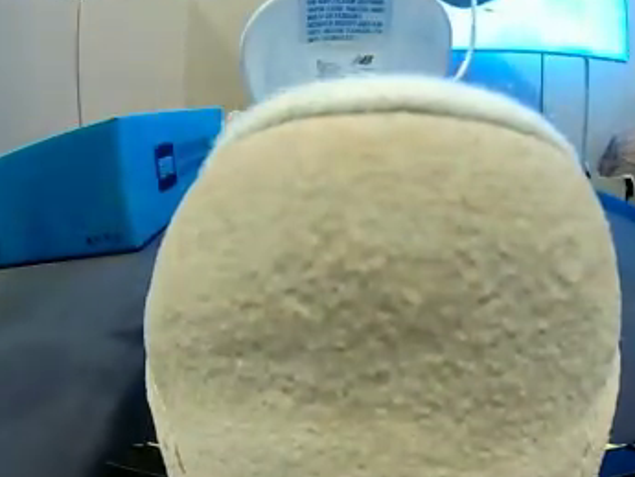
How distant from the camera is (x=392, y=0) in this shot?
0.122m

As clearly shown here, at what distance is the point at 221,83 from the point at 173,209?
2.296 m

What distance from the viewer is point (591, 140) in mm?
1848

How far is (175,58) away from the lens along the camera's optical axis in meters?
2.454

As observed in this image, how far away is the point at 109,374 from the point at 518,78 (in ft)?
7.529

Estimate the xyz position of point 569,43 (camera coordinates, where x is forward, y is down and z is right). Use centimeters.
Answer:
(138.0, -96.6, 111.5)

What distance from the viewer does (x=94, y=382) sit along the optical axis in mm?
185

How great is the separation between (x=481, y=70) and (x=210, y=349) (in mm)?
2278

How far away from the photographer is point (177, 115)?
49.1 centimetres

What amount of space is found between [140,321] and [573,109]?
7.684ft

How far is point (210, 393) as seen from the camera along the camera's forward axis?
4.8cm

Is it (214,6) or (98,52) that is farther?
(214,6)

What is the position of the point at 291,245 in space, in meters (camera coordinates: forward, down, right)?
(0.044, 0.001, -0.003)

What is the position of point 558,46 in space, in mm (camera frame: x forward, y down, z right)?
(1423, -951, 1075)

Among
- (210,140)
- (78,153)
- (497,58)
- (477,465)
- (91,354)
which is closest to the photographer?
(477,465)

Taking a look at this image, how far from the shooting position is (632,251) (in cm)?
28.2

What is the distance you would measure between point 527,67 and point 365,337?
92.19 inches

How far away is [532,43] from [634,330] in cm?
185.4

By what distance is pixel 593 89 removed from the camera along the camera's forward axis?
1.749 meters

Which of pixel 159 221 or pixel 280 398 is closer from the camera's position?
pixel 280 398

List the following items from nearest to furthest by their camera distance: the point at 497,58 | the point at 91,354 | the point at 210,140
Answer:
the point at 91,354, the point at 210,140, the point at 497,58

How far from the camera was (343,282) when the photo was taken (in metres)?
0.042

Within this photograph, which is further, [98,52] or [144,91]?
[144,91]
